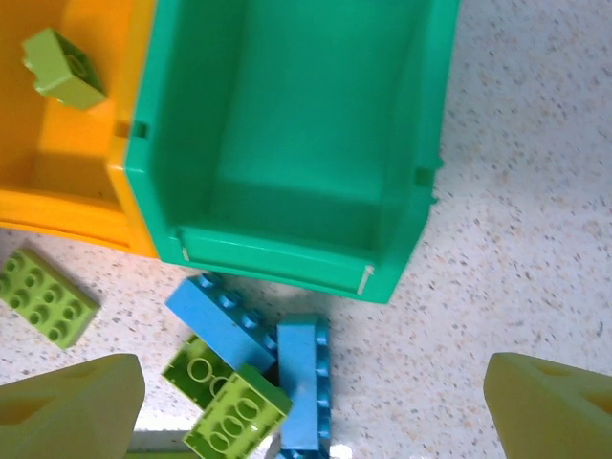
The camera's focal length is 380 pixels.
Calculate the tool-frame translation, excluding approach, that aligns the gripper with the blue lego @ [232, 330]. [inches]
1.6 to the left, 2.3 down
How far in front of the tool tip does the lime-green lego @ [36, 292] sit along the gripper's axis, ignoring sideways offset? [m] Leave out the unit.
0.120
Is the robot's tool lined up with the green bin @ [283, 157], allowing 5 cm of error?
Yep
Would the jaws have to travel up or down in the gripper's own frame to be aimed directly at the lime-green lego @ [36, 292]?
down
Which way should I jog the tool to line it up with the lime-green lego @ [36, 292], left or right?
left
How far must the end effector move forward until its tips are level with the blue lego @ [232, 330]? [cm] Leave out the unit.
8.2
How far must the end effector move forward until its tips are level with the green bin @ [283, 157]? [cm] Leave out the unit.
15.2
